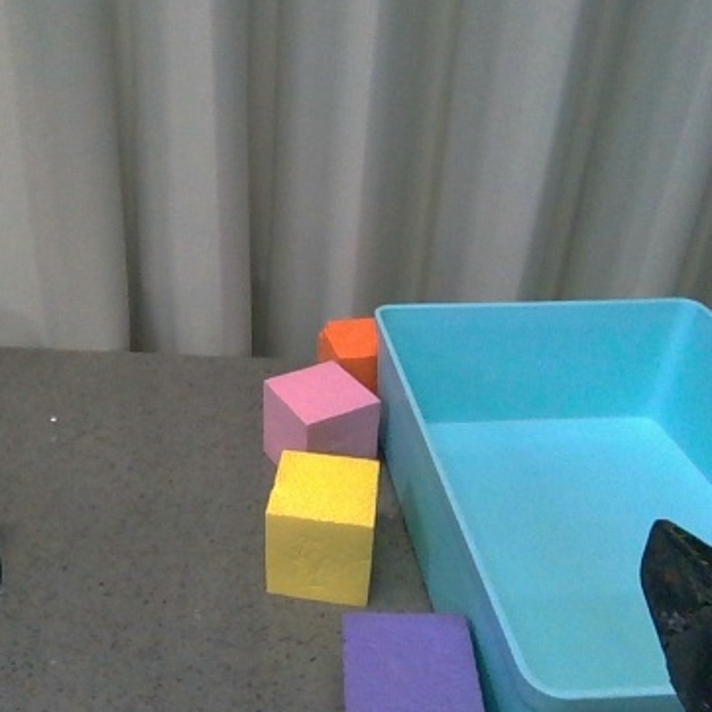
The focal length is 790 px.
Input: Is the tool tip left of the yellow cube?
Output: Yep.
Input: Determine if the end effector, advanced 6in along its pointing direction, would still be short of the yellow cube.
Output: Yep.
